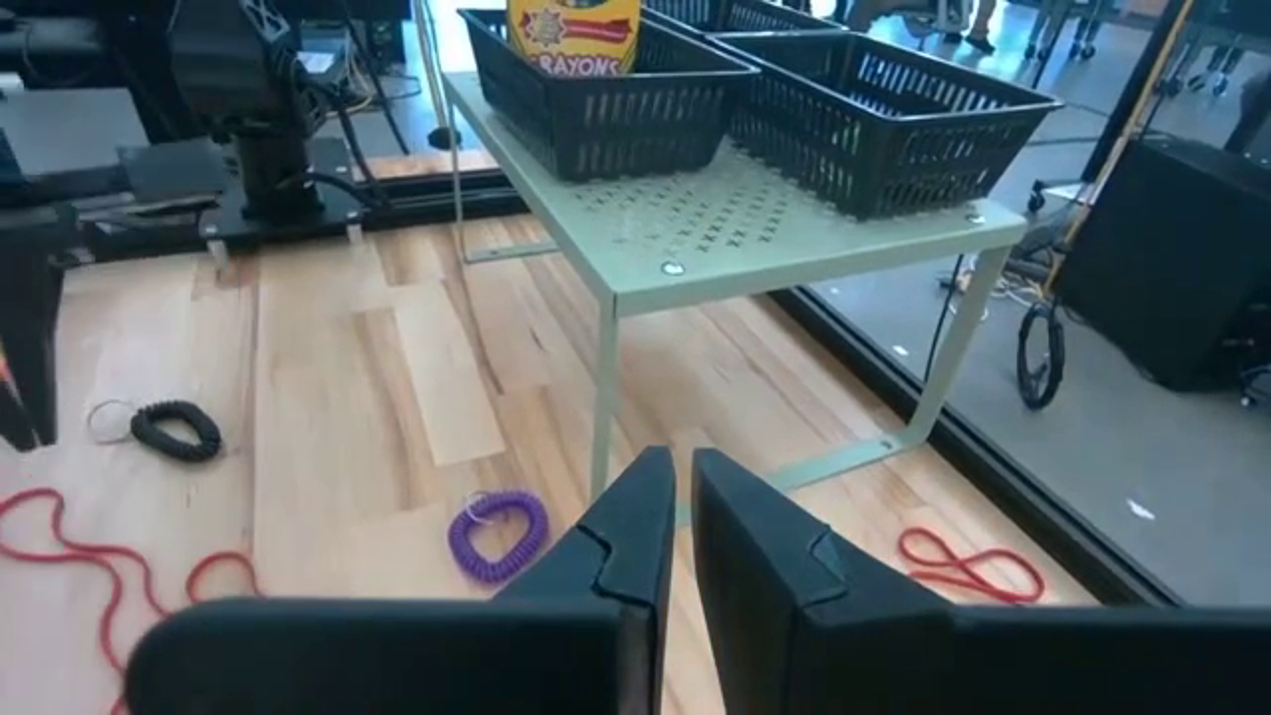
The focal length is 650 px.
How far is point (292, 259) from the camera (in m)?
0.534
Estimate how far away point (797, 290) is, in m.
0.515
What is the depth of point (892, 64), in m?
0.378
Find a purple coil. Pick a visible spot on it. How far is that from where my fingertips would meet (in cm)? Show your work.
Where the fingertips would meet: pixel (691, 470), depth ≈ 10.9 cm
Purple coil: pixel (497, 503), depth ≈ 33.9 cm
Forward = object depth - fingertip depth = 33.9 - 10.9 = 23.0 cm
Right of the fingertips ≈ -8.0 cm
Down from the fingertips ≈ 5.6 cm
Straight-line distance = √(forward² + right² + down²) = √(23.0² + (-8.0)² + 5.6²) = 25.0 cm
